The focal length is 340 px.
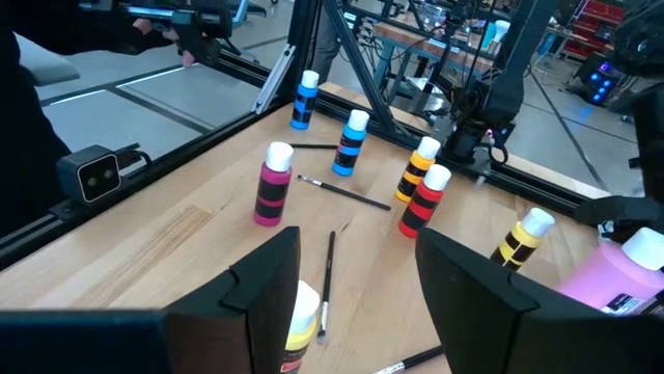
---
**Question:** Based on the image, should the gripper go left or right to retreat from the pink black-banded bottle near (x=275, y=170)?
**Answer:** Right

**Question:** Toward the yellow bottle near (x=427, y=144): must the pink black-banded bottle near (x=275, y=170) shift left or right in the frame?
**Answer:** Right

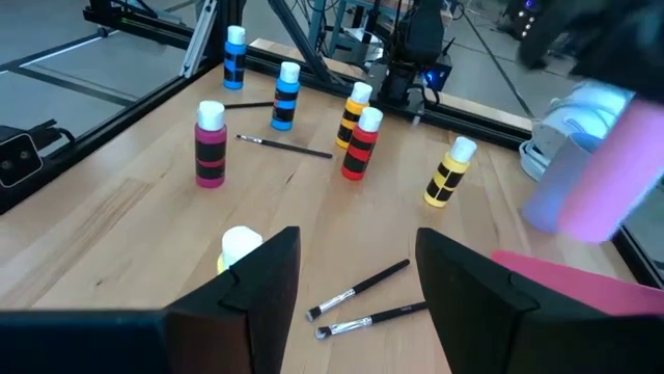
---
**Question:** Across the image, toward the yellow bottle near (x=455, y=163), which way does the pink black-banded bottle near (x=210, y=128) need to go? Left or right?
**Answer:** Right

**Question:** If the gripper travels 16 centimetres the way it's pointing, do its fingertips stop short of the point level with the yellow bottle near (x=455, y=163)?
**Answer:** Yes

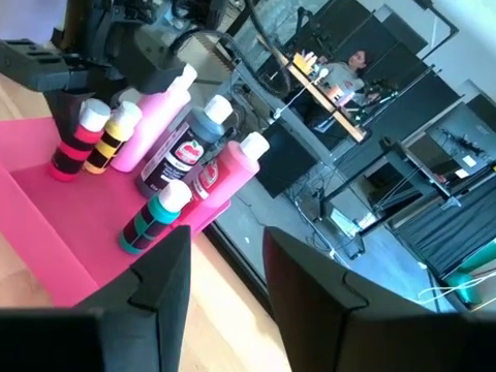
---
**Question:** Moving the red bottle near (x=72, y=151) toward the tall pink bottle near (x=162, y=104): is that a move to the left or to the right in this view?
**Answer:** Right

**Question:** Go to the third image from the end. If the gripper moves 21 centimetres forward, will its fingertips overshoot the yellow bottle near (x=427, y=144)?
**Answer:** No

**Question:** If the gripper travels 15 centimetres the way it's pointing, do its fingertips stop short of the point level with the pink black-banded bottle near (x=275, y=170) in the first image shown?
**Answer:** Yes

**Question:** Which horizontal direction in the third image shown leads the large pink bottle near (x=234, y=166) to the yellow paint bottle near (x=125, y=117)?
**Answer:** Left

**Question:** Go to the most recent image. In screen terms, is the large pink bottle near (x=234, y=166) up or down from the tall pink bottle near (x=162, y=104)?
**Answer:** Down

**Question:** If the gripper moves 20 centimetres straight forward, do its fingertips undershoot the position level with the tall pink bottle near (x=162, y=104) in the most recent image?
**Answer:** Yes

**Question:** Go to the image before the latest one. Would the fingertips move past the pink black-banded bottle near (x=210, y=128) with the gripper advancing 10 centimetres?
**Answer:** No

